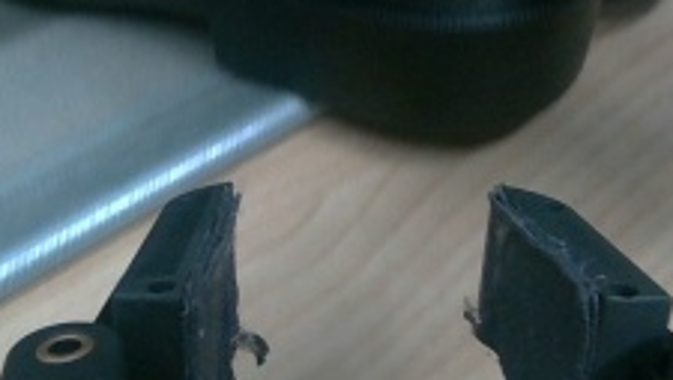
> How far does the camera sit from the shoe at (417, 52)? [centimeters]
16.5cm
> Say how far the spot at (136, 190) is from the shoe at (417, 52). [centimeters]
7.9cm
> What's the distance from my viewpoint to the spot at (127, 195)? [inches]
6.4in
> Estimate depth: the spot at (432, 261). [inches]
6.5in
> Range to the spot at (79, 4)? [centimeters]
20.6cm
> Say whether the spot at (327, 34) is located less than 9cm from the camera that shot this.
nope
